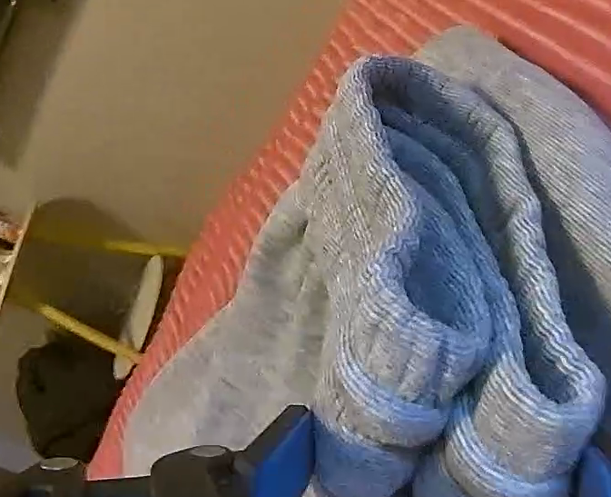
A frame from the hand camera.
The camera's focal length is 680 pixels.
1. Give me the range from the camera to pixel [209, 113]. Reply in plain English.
Pixel [209, 113] appears at a camera distance of 1.99m.
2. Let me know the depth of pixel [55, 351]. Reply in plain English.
The z-distance from the camera to pixel [55, 351] is 2.20m.
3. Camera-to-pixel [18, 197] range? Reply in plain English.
Judging by eye, pixel [18, 197] is 2.08m from the camera.
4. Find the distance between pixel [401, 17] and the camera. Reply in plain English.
Relative to the camera, pixel [401, 17] sits at a depth of 0.40m.
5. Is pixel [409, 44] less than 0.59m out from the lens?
yes
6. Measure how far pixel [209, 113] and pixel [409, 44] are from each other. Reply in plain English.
The real-world distance between pixel [209, 113] and pixel [409, 44] is approximately 1.67m.
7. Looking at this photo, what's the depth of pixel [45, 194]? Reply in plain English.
The z-distance from the camera to pixel [45, 194] is 2.09m.
